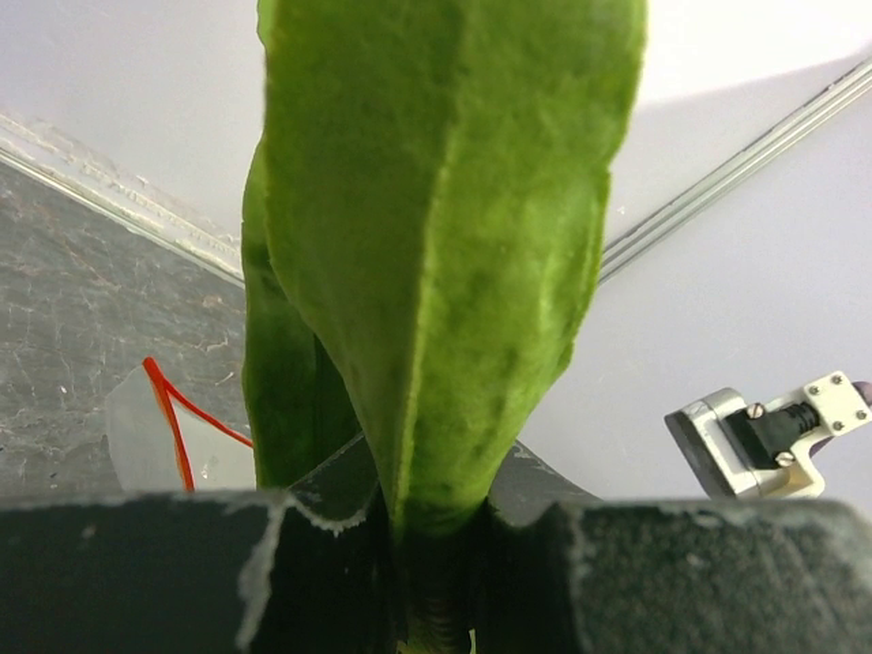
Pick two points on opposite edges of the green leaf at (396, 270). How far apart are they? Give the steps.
Physical size: about 4.2 cm
Edge pixels: (275, 270), (597, 270)
Size in the image = 597 - 275 = 322 px
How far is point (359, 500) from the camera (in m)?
0.074
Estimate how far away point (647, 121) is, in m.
0.745
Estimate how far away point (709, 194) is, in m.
0.878
